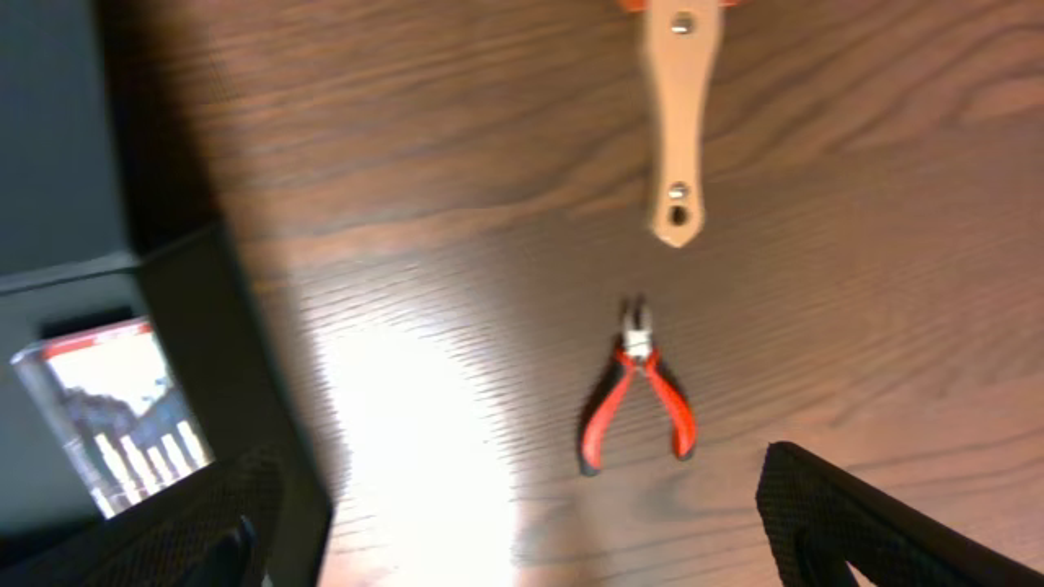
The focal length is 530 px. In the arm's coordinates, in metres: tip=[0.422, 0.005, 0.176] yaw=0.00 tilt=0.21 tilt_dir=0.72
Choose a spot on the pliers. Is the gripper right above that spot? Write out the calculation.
Pliers: pixel (637, 353)
Where the gripper would land: (461, 256)
Offset right in the image ≈ 0.095 m
Offset up in the image ≈ -0.057 m
Image right, in the arm's axes = (cos(yaw), sin(yaw)) = (cos(0.00), sin(0.00)) = (1.000, 0.000)
Image up, in the arm's axes = (-sin(yaw), cos(yaw)) = (0.000, 1.000)
Move = offset right * image right + offset up * image up = 0.095 * (1.000, 0.000) + (-0.057) * (0.000, 1.000) = (0.095, -0.057) m
Goal = tip + move = (0.422, 0.005) + (0.095, -0.057) = (0.517, -0.052) m
Distance to move = sqrt(0.095^2 + (-0.057)^2) = 0.111 m
Lined up (within 0.02 m)? 0.111 >= 0.02, so no
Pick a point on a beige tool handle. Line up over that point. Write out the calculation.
Beige tool handle: pixel (694, 41)
Where the gripper would land: (461, 256)
Offset right in the image ≈ 0.106 m
Offset up in the image ≈ 0.101 m
Image right, in the arm's axes = (cos(yaw), sin(yaw)) = (cos(0.00), sin(0.00)) = (1.000, 0.000)
Image up, in the arm's axes = (-sin(yaw), cos(yaw)) = (0.000, 1.000)
Move = offset right * image right + offset up * image up = 0.106 * (1.000, 0.000) + 0.101 * (0.000, 1.000) = (0.106, 0.101) m
Goal = tip + move = (0.422, 0.005) + (0.106, 0.101) = (0.528, 0.106) m
Distance to move = sqrt(0.106^2 + 0.101^2) = 0.146 m
Lined up to begin with (within 0.02 m)? 0.146 >= 0.02, so no
